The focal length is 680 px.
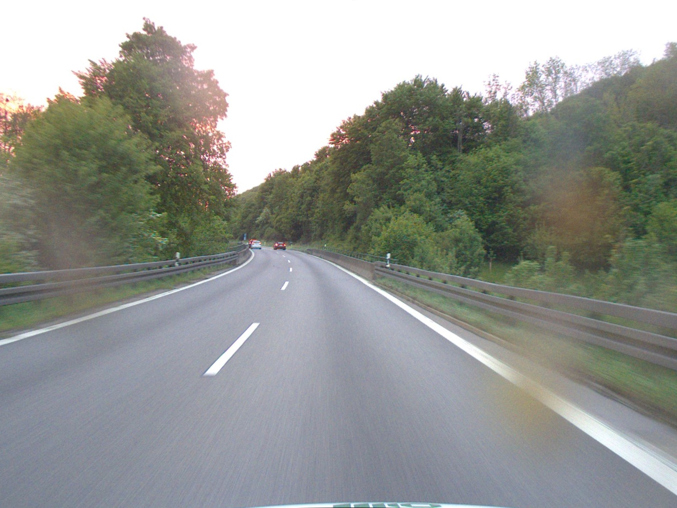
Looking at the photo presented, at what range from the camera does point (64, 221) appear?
25.5m

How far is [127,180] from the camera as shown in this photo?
90.7ft

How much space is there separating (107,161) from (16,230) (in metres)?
3.99

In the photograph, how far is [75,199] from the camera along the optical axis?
24.9m

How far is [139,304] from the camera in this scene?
1924 centimetres

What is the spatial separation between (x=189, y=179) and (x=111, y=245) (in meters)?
25.7

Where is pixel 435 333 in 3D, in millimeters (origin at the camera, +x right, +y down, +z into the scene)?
(1882, 1469, 13221)

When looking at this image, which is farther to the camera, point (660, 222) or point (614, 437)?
point (660, 222)

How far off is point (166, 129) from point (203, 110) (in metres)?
6.66

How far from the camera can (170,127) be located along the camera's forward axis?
50.1 meters

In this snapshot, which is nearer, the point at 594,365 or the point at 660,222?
the point at 594,365

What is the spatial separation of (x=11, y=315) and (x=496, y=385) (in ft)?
32.0

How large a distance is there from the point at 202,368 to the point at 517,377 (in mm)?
4113

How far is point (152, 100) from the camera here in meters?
49.0

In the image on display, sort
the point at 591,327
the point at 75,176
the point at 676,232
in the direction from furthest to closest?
the point at 676,232
the point at 75,176
the point at 591,327

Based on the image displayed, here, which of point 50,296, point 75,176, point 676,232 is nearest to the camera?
point 50,296

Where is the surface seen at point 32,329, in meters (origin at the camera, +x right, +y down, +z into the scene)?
(-5.91, 1.39, 13.34)

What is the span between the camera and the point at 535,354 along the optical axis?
10266mm

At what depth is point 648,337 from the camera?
750cm

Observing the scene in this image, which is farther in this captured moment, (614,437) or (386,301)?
(386,301)

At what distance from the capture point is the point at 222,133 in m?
61.2

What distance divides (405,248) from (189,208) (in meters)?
21.4

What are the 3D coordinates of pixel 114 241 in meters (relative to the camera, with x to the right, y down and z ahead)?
(-9.47, -0.51, 29.05)
